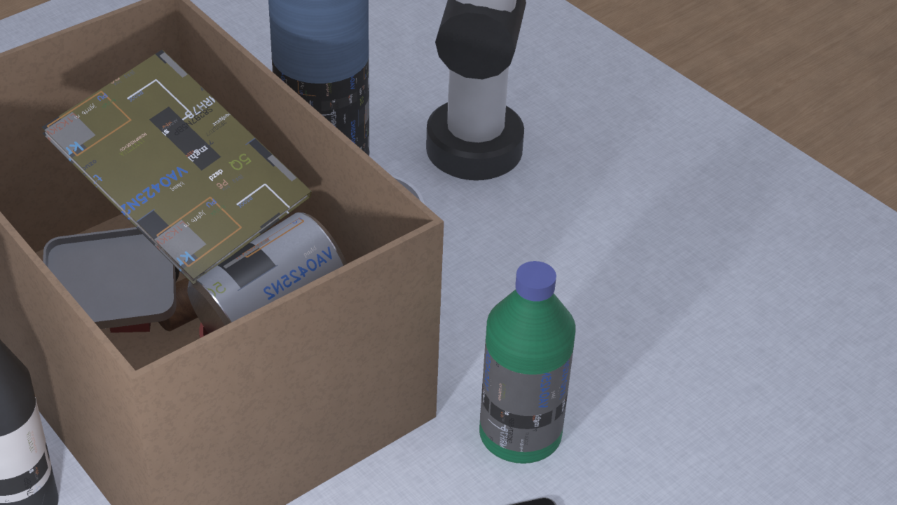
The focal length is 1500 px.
* **the book at column 176, row 165 distance from lens (inches):** 47.0
* **depth to the tray at column 114, row 276 (inches):** 51.2
* **3D distance between the book at column 176, row 165 and the can at column 265, row 271 (inches):** 4.7
